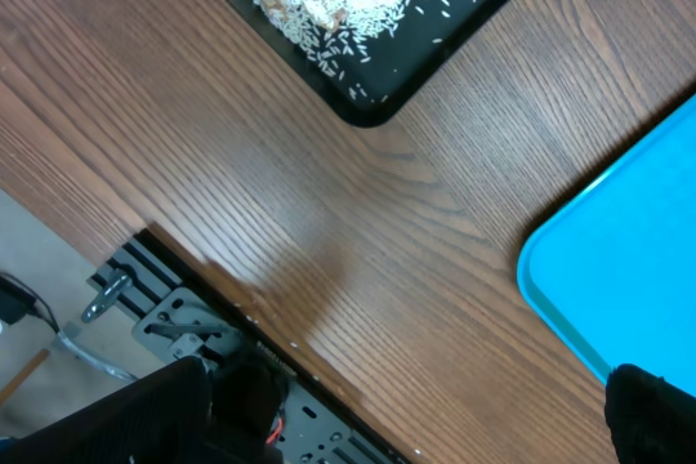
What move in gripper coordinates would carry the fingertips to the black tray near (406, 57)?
Left 3 mm; up 54 mm; forward 256 mm.

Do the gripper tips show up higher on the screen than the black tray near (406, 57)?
No.

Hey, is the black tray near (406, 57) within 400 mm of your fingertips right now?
Yes.

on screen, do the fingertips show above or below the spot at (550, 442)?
Above.

